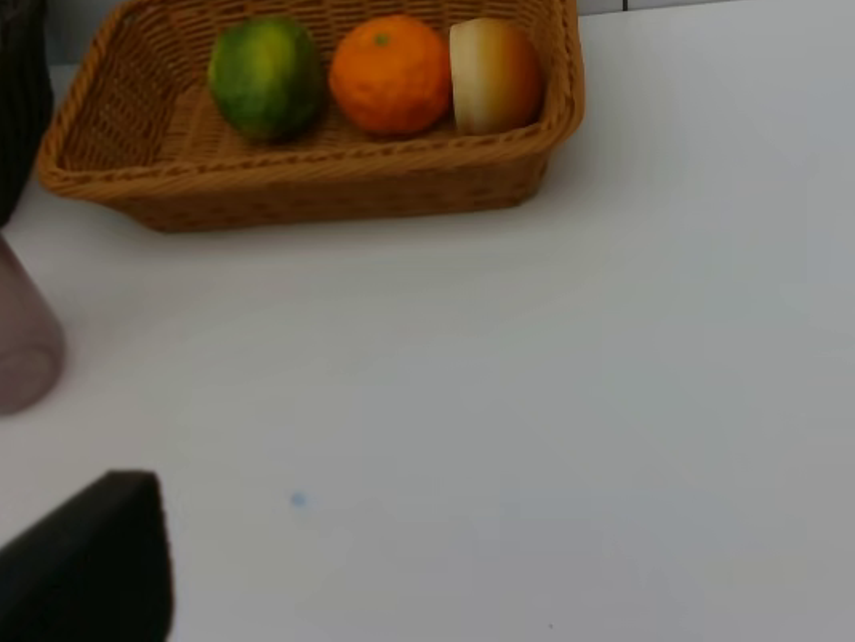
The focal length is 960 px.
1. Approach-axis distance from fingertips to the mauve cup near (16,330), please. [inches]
~10.7 inches
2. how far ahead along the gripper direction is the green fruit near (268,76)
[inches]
~15.6 inches
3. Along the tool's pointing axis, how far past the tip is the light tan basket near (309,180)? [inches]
~12.7 inches
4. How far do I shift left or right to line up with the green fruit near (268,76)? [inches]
left by 4.7 inches
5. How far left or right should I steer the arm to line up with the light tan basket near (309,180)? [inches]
left by 3.5 inches
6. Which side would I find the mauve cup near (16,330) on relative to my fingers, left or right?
left
